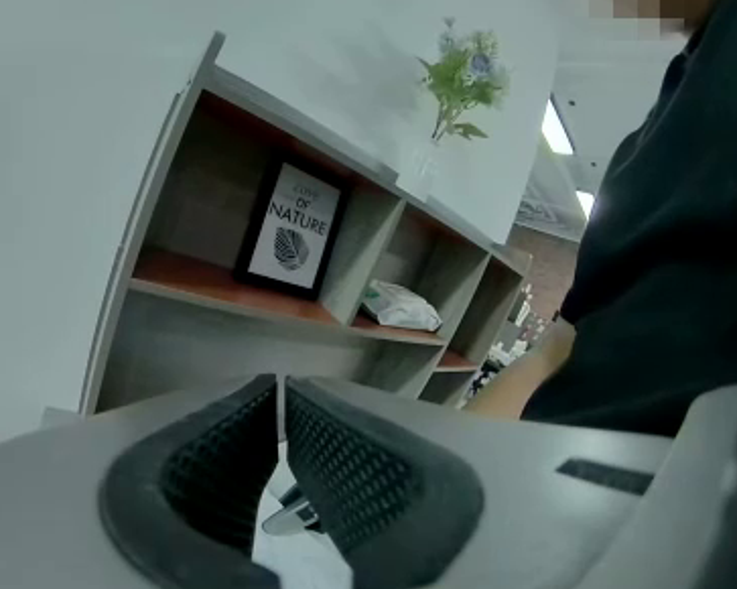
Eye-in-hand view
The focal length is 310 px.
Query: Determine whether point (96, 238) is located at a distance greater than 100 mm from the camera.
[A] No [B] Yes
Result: B
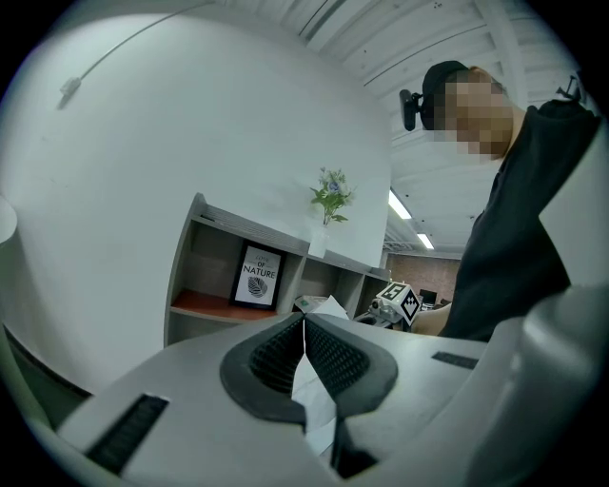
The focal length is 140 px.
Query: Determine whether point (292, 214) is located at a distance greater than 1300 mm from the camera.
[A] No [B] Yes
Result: A
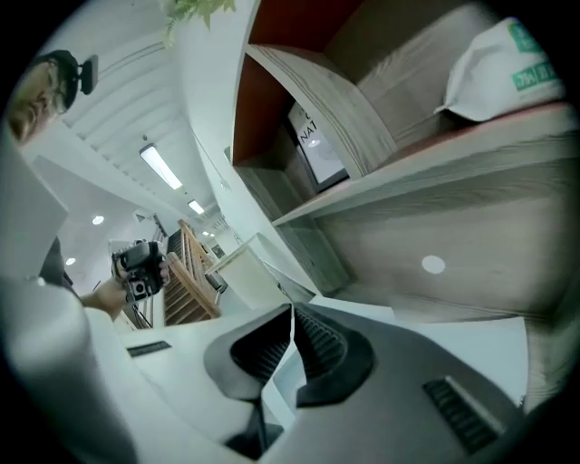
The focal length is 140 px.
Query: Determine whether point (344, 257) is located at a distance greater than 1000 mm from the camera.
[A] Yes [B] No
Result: B
